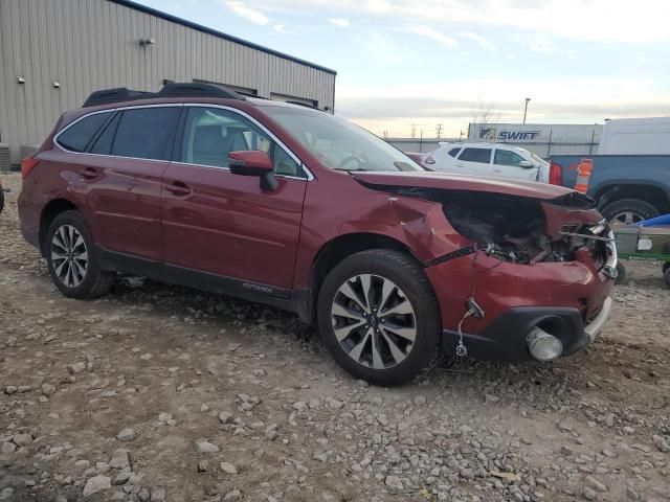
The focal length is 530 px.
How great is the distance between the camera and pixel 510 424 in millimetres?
2854

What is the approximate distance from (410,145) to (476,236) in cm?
4145

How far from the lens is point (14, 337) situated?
378 centimetres

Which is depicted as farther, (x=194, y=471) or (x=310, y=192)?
(x=310, y=192)

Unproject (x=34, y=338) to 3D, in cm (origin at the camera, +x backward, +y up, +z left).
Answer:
(-377, -62, 214)

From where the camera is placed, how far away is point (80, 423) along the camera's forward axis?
2715mm

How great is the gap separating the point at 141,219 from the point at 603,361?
11.5 ft

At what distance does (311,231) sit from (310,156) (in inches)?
20.4

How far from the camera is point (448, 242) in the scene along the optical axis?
9.39 feet

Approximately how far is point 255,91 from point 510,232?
2182 centimetres

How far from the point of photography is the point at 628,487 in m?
2.35

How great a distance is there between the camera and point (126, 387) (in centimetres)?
311

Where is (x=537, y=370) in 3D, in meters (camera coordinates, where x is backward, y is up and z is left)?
(-3.45, -0.78, -1.32)

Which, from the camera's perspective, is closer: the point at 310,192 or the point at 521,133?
the point at 310,192

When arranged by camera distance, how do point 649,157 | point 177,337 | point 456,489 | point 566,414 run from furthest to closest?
point 649,157
point 177,337
point 566,414
point 456,489

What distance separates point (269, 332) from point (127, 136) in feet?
6.52

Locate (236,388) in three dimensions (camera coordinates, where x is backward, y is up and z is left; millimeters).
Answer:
(-3139, -815, 586)

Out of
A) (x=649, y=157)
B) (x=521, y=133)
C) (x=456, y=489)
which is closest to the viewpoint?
(x=456, y=489)

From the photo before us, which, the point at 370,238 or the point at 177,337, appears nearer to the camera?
the point at 370,238

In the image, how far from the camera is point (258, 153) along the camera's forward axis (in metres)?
3.28

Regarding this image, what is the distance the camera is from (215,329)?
4.06 metres

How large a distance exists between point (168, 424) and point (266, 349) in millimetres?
1082

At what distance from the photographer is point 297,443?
261 centimetres
